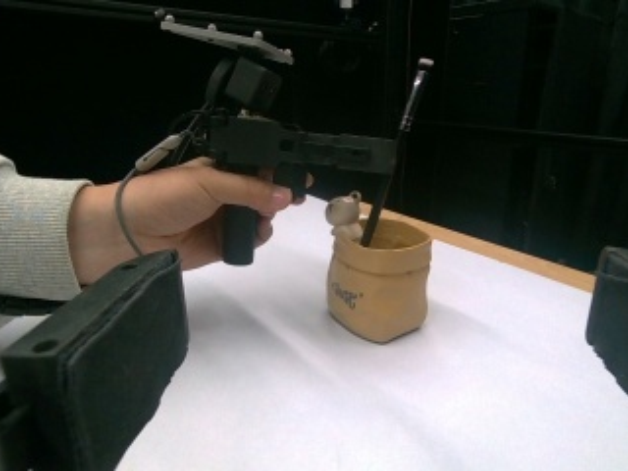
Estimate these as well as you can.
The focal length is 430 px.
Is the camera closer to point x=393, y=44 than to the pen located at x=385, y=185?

no

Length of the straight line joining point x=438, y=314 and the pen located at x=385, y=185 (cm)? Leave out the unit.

13.1

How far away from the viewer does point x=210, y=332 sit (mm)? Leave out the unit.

339

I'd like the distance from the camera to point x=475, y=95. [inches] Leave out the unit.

59.8

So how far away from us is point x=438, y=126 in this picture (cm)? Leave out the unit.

134.7

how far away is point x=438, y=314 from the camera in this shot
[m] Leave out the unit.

0.361

